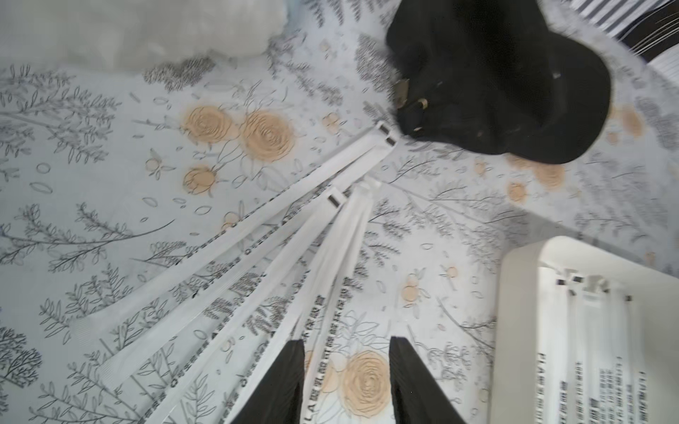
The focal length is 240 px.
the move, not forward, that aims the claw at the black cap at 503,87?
right by 124 mm / up by 86 mm

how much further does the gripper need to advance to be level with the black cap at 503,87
143 mm

